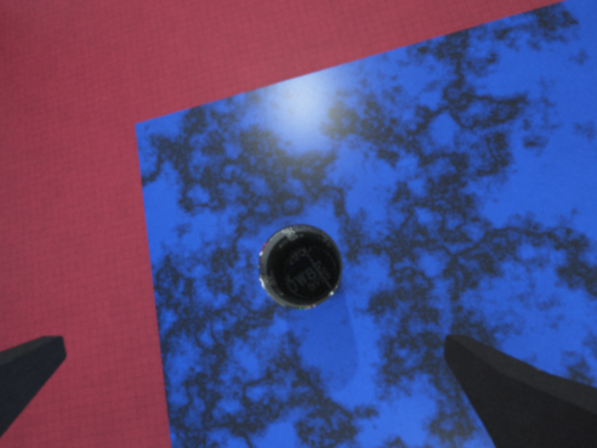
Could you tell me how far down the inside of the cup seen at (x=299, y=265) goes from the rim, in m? 0.11
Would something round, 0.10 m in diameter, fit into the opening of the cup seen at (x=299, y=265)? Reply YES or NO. NO
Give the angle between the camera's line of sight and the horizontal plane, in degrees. 77
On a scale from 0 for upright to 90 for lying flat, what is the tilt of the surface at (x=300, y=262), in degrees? 90
